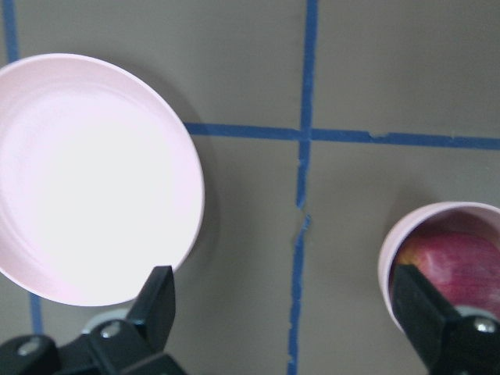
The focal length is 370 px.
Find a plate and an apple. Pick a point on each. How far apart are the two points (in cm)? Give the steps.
Plate: at (101, 176), depth ≈ 30.8 cm
Apple: at (461, 262), depth ≈ 27.4 cm
Gap across the image ≈ 29.1 cm
Depth gap = 30.8 - 27.4 = 3.4 cm
Total distance = sqrt(gap across the image^2 + depth gap^2) = sqrt(29.1^2 + 3.4^2) = 29.3 cm
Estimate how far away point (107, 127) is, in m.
0.301
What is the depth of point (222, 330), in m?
0.342
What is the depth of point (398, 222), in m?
0.326
